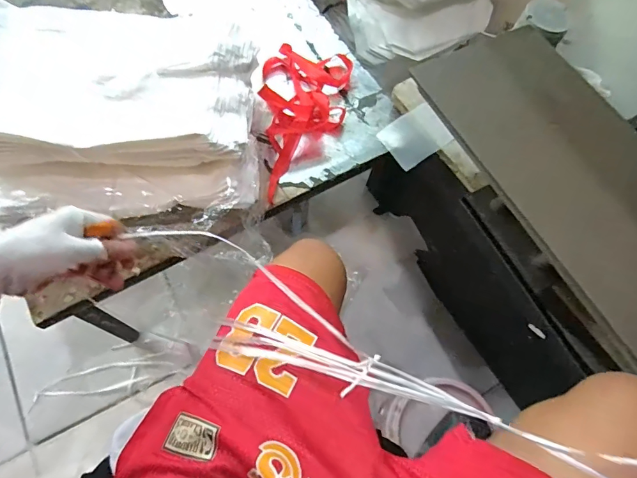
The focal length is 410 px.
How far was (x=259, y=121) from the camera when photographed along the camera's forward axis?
0.83m

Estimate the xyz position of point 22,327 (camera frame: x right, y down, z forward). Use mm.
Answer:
(-705, 210, 968)

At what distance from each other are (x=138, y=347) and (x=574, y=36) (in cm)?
133.7

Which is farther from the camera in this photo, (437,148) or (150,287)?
(150,287)

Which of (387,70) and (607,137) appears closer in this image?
(607,137)

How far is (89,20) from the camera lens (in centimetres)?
74.9

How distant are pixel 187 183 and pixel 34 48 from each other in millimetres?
374

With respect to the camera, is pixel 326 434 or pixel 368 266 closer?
pixel 326 434

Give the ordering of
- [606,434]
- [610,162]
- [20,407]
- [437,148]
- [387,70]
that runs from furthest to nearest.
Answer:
1. [387,70]
2. [20,407]
3. [437,148]
4. [610,162]
5. [606,434]

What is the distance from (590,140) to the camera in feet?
2.21

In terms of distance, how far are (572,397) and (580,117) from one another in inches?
18.38

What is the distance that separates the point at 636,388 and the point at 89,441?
100.3 centimetres

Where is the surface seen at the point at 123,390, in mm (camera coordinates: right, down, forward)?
(-454, 353, 952)

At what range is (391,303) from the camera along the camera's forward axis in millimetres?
1086

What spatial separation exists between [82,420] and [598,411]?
3.247 feet

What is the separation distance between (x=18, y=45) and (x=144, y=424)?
68.1 cm

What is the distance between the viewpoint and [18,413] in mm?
925

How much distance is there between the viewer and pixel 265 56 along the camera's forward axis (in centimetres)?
87.0

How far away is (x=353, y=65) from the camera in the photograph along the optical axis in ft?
2.88

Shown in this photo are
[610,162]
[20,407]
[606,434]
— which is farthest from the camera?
[20,407]

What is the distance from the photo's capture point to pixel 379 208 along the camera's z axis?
3.426 ft

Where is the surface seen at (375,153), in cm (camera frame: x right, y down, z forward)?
(11.0, -16.6, 80.4)

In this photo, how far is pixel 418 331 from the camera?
41.32 inches
